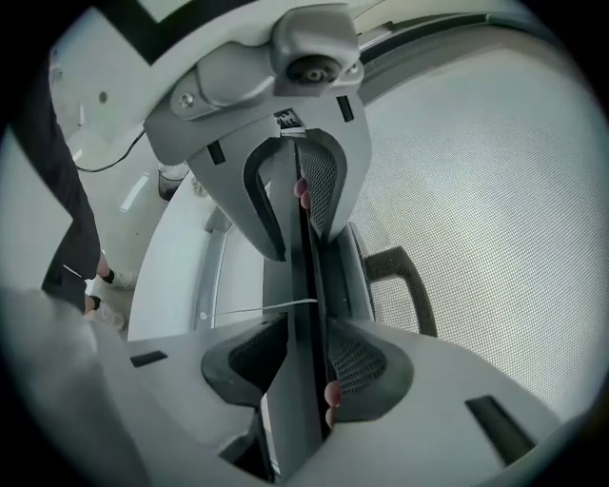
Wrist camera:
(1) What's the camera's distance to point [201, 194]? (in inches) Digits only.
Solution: 28.5
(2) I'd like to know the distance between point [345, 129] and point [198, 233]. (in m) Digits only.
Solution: 0.845
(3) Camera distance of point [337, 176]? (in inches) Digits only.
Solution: 3.2
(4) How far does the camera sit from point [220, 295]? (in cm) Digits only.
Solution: 58.5
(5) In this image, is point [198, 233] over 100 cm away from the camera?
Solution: No.
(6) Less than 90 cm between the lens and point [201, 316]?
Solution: Yes.
